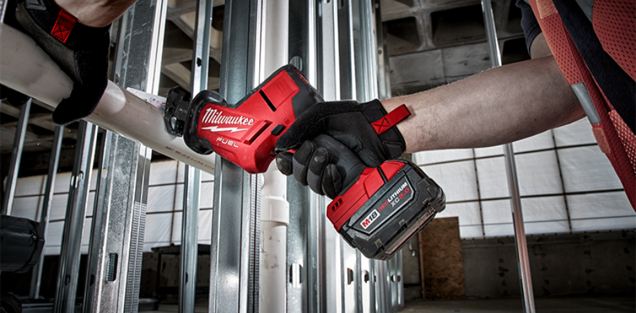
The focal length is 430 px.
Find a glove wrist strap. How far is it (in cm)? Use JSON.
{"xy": [387, 126], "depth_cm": 48.7}
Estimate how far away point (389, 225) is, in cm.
44.8
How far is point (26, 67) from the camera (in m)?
0.449
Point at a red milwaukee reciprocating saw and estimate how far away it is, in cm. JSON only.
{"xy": [253, 144], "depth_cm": 52.2}
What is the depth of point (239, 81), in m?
0.626
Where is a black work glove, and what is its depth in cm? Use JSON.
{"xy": [345, 130], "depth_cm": 48.8}
